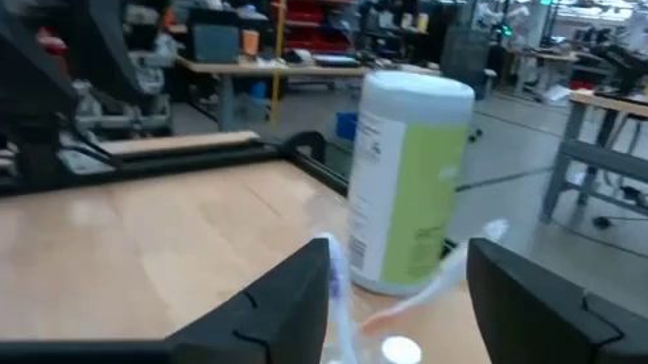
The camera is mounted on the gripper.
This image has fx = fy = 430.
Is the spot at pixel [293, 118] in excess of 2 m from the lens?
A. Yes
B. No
A
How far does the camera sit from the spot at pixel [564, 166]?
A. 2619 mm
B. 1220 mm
A
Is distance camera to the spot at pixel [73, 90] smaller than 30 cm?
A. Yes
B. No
A
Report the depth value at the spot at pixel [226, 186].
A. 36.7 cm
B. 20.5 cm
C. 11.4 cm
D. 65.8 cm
D
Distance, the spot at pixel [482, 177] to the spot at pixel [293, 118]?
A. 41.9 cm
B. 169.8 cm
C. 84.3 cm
B
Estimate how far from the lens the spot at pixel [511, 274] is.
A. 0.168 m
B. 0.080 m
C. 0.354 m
B
